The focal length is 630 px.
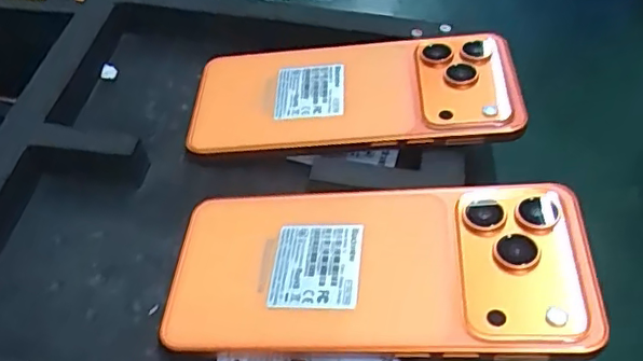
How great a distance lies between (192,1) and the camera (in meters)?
0.37

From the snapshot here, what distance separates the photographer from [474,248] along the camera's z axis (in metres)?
0.24

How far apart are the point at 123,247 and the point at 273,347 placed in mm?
97

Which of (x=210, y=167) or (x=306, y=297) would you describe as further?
(x=210, y=167)

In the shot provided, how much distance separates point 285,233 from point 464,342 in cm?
8.6

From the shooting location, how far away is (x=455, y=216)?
25.6 cm

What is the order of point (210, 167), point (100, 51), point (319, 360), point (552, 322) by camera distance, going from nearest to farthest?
1. point (552, 322)
2. point (319, 360)
3. point (210, 167)
4. point (100, 51)

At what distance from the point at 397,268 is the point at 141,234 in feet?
0.40

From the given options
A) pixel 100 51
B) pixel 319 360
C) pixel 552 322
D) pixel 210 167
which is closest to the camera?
pixel 552 322

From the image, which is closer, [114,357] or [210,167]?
[114,357]

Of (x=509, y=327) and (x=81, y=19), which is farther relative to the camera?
(x=81, y=19)

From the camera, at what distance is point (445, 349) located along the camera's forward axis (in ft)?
0.73

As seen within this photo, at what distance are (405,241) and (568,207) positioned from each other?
0.07 metres

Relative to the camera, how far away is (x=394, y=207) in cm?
26.9

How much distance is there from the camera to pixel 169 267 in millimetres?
282

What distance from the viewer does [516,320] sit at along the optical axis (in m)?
0.22

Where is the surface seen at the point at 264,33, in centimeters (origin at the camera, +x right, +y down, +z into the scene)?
(-3.2, -8.4, 35.8)

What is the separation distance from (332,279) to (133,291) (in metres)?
0.09

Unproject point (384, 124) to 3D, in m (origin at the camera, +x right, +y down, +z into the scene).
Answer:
(0.029, -0.026, 0.294)

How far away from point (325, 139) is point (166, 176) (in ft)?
0.27

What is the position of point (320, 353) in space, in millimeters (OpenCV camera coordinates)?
(0, 64, 232)

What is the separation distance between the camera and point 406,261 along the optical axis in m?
0.25

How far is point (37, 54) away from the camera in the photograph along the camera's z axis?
550 millimetres
